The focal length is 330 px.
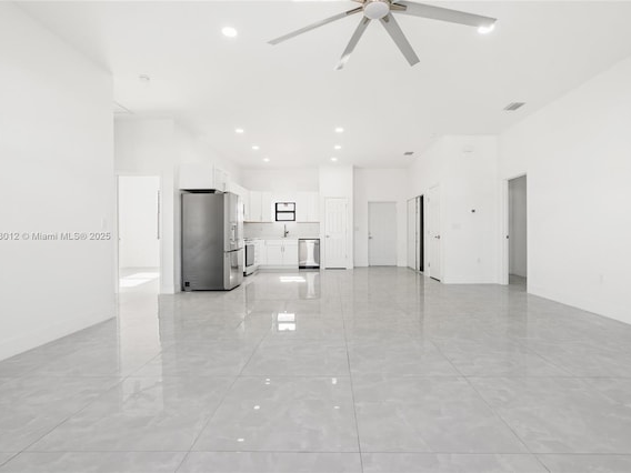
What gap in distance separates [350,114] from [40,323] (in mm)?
4775

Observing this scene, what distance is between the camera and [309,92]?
15.1ft

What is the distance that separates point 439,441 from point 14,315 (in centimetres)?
341

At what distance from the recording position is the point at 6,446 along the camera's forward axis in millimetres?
1574

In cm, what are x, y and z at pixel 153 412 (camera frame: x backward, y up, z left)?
(-185, -96, 88)

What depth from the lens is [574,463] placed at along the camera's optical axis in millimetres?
1384

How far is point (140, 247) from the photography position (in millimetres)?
10383

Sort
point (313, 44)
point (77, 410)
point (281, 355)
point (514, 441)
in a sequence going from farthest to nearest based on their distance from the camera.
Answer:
point (313, 44) → point (281, 355) → point (77, 410) → point (514, 441)

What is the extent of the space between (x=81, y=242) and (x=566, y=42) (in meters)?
5.47

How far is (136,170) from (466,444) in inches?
236

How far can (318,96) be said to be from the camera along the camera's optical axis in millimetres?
4715

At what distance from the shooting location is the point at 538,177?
525cm

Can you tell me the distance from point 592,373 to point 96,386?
3.35m

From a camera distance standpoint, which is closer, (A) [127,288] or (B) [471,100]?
(B) [471,100]

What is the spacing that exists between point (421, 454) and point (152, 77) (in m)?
4.71

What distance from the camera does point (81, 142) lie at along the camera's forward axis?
3670 millimetres

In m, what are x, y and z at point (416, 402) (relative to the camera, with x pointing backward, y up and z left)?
(-1.91, -0.96, -0.58)

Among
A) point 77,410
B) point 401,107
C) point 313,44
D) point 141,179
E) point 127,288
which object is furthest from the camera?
point 141,179

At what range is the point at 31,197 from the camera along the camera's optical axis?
10.1 feet

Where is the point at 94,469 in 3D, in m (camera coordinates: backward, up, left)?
(-1.41, -0.96, 0.91)

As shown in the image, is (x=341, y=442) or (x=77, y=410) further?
(x=77, y=410)

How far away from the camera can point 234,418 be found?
1777mm

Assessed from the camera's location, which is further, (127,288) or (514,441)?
(127,288)
